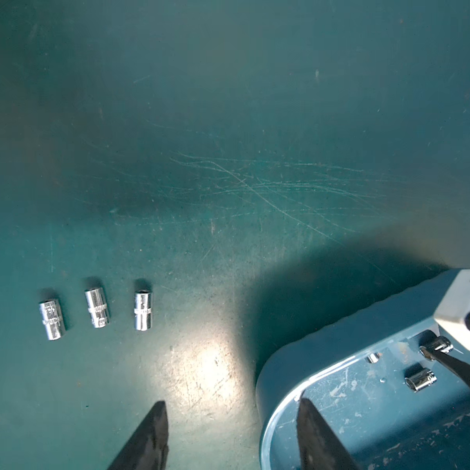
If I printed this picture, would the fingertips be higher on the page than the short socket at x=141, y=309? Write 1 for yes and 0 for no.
0.
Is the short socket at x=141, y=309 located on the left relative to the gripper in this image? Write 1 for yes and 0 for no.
1
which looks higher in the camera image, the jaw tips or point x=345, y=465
The jaw tips are higher in the camera image.
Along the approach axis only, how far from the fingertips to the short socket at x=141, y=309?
It's 9cm.
